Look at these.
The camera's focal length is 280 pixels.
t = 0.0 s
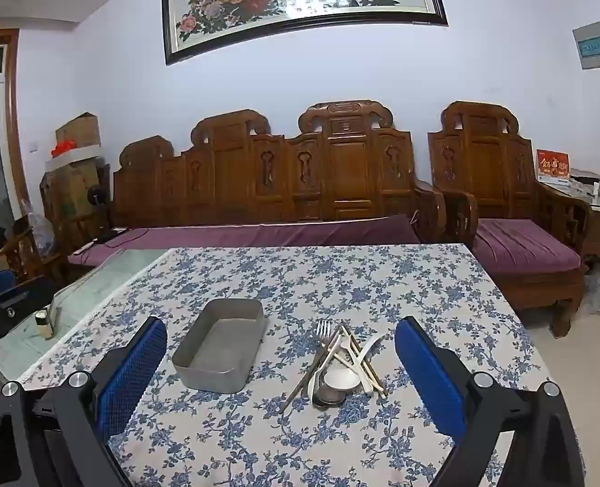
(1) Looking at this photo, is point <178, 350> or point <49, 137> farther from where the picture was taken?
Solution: Point <49, 137>.
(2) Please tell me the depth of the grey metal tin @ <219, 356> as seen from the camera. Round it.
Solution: 48 centimetres.
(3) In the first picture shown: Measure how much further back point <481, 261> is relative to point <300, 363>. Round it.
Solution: 43 centimetres.
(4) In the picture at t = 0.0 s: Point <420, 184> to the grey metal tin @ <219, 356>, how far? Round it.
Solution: 113 centimetres.
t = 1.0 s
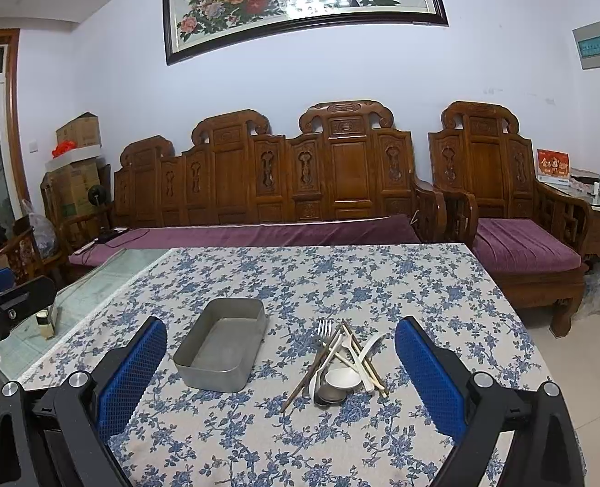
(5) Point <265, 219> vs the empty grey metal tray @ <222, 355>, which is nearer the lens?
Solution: The empty grey metal tray @ <222, 355>.
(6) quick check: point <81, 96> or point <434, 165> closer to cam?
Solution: Point <434, 165>.
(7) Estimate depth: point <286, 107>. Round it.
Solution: 149 centimetres.
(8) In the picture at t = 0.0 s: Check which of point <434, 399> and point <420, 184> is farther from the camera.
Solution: Point <420, 184>.
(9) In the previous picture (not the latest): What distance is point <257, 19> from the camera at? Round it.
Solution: 130 centimetres.
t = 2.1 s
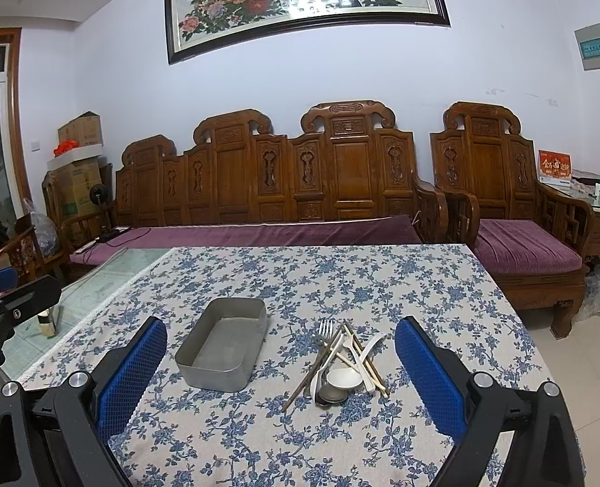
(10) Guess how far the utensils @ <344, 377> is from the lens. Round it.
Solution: 41 centimetres.
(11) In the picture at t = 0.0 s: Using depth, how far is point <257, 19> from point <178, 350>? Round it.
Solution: 177 centimetres.
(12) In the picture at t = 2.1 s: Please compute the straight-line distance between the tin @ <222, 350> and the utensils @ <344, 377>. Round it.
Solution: 24 centimetres.
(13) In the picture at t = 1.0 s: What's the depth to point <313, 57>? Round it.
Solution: 136 centimetres.
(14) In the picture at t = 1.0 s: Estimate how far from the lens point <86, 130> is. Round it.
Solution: 166 centimetres.
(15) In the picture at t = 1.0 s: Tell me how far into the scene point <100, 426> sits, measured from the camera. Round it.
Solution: 5 centimetres.
